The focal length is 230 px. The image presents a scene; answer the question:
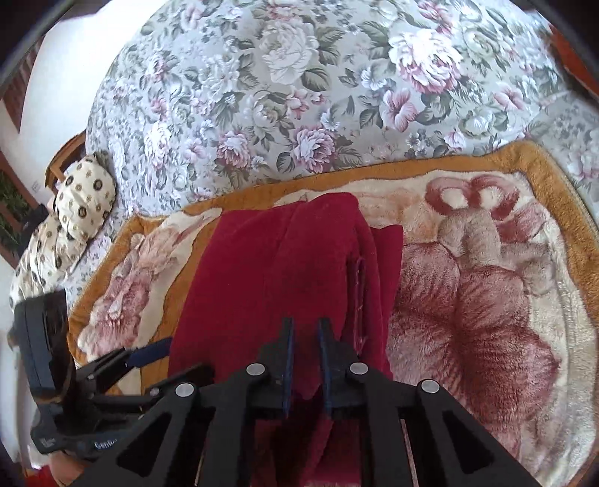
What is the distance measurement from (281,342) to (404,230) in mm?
174

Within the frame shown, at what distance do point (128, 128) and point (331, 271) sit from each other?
2.109 ft

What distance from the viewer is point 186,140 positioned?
378 mm

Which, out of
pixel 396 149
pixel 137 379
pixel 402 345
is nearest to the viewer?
pixel 402 345

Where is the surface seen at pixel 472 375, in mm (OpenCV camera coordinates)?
(114, 74, 109)

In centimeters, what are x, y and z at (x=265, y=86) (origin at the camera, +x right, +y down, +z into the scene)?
(-5.8, -28.5, 28.6)

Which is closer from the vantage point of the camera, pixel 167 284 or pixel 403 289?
pixel 403 289

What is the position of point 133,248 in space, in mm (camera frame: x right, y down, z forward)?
(-455, -44, 505)

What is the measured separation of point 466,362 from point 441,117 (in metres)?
0.301

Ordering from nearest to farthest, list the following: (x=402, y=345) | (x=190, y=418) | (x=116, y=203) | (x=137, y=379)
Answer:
(x=190, y=418) → (x=402, y=345) → (x=137, y=379) → (x=116, y=203)

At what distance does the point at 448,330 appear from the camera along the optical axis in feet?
0.454

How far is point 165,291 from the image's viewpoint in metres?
0.308

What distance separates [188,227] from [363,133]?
35.3cm

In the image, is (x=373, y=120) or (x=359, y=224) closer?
(x=359, y=224)

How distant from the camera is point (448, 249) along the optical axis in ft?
0.575

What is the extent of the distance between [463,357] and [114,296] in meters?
0.562

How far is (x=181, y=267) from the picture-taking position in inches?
12.91

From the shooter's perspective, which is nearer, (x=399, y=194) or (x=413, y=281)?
(x=413, y=281)

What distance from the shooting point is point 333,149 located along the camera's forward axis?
1.038 ft

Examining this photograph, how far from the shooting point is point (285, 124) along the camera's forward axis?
0.311 meters

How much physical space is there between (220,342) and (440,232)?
205 millimetres

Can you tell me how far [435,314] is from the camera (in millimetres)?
150

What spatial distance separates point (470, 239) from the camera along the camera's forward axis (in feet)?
0.558
